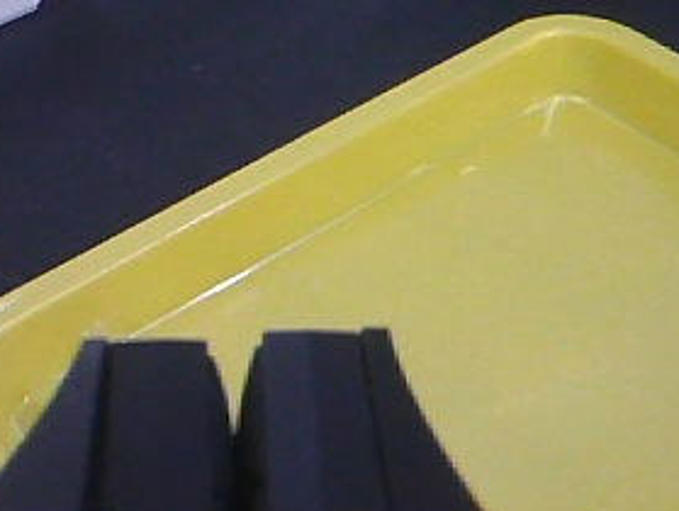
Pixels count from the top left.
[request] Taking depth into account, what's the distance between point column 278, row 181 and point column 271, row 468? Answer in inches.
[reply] about 14.9in
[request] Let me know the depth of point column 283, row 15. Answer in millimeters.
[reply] about 605mm
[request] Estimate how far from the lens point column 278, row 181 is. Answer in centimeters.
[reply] about 47.2cm
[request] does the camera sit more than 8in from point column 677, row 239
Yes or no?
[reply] yes
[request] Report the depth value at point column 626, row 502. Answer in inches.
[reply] about 15.7in
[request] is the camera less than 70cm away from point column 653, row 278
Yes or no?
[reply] yes
